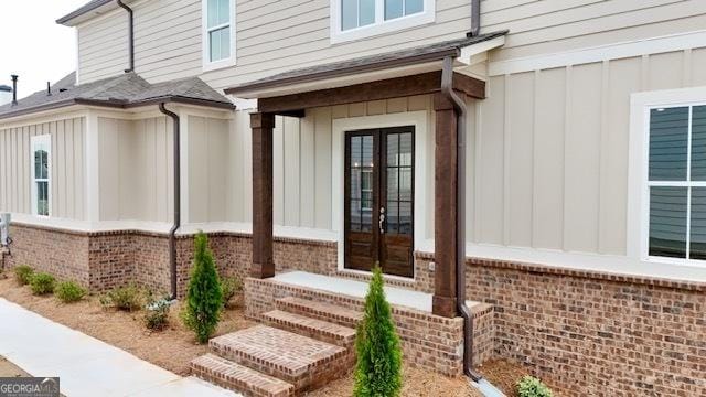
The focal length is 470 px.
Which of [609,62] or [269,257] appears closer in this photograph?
[609,62]

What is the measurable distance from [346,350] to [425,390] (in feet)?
3.19

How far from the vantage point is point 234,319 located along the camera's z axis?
707cm

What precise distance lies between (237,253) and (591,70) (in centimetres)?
645

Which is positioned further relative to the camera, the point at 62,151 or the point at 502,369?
the point at 62,151

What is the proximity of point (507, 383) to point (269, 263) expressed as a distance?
379 cm

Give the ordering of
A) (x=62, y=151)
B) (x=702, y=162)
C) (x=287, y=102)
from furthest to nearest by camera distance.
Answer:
(x=62, y=151) → (x=287, y=102) → (x=702, y=162)

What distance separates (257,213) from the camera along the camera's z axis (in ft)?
23.7

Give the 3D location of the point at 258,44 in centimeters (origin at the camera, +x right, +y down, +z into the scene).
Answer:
(-169, -275, 837)

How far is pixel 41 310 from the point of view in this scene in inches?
303

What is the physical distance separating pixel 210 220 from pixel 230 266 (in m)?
0.95

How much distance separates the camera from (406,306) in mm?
5449

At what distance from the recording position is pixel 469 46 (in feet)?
16.4

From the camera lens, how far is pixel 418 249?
6.32 m

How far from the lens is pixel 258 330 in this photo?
5.85 meters

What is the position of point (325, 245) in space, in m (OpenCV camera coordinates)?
(-0.43, 0.75, 7.45)

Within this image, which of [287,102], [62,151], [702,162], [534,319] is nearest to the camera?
[702,162]

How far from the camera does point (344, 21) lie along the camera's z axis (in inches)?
282

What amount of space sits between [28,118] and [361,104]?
24.9ft

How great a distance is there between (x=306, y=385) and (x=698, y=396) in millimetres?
3742

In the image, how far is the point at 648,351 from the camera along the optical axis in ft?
15.3

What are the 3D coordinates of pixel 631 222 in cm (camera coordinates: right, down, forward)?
(283, 24, 475)

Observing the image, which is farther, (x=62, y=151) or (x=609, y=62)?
(x=62, y=151)
